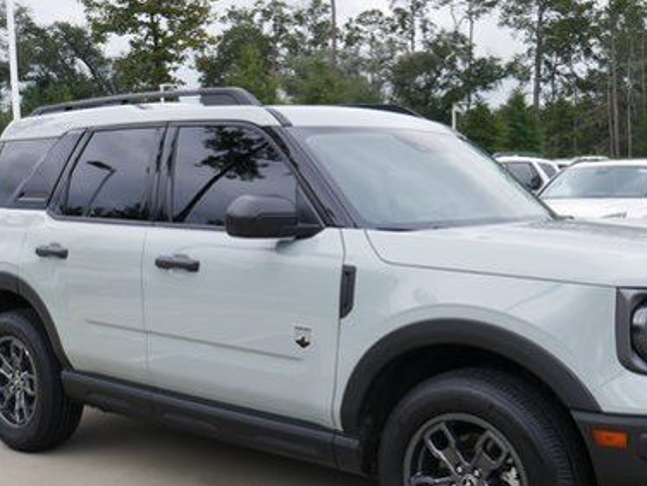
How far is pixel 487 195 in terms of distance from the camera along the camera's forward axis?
451 centimetres

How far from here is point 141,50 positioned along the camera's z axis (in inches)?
1364

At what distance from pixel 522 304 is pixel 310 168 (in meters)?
1.21

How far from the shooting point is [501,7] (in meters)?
72.4

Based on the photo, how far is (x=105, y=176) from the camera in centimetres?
506

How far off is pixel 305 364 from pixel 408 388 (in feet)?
1.42

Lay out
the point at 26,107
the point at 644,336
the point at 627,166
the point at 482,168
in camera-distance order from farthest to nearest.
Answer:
1. the point at 26,107
2. the point at 627,166
3. the point at 482,168
4. the point at 644,336

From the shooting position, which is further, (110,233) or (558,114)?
(558,114)

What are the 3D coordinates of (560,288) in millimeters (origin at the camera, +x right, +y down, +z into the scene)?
(812, 156, 3258)

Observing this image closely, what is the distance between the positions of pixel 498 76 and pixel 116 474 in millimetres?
67632

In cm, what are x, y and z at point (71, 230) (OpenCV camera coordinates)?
(-131, -7, 509)

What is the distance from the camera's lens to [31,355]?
210 inches

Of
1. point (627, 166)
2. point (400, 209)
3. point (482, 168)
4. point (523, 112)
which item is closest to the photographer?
point (400, 209)

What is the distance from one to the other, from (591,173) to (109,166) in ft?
28.8

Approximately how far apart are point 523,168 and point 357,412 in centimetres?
1417

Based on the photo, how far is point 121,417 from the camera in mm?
6223

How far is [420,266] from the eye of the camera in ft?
11.9

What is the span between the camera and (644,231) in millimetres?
3989

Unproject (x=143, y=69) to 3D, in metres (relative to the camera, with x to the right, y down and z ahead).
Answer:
(-6.31, -6.08, 34.43)

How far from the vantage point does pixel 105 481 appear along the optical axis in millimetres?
4958

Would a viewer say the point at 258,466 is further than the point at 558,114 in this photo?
No

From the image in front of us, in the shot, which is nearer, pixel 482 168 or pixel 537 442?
pixel 537 442

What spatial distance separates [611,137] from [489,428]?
69.6 m
